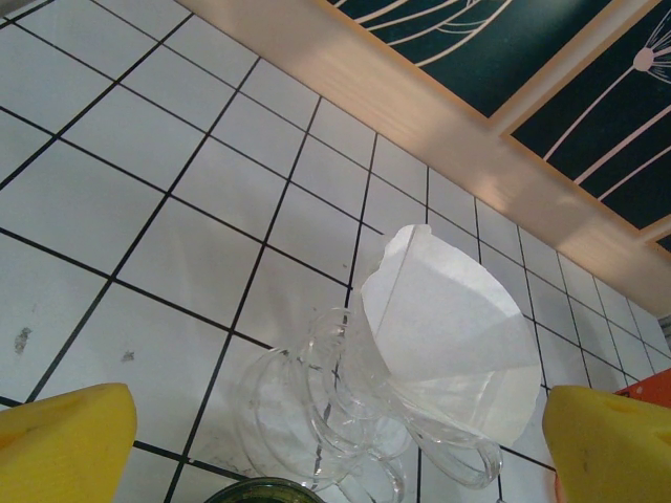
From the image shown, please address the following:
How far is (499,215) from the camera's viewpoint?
69.9 centimetres

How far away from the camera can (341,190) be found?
513 mm

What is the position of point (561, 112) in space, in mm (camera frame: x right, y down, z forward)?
(315, -195, 569)

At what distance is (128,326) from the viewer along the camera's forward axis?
300mm

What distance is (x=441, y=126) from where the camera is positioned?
611 mm

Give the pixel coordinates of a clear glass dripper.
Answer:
[304, 419]

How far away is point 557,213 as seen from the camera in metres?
0.694

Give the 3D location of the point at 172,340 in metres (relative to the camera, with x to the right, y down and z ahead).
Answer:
(-0.121, 0.065, 0.312)

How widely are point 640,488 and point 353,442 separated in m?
0.305

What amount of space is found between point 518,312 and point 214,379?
0.720ft

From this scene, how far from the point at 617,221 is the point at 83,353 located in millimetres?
774

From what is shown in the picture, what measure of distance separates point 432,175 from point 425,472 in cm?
43.3

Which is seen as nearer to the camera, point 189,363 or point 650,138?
point 189,363

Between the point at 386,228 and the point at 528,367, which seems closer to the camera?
the point at 528,367

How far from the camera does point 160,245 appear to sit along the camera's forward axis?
34.7cm

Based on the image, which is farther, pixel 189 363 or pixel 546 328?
pixel 546 328

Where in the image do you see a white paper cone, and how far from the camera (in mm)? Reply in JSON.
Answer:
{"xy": [451, 325], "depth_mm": 233}

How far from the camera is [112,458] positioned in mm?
86

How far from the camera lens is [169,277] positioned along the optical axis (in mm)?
336
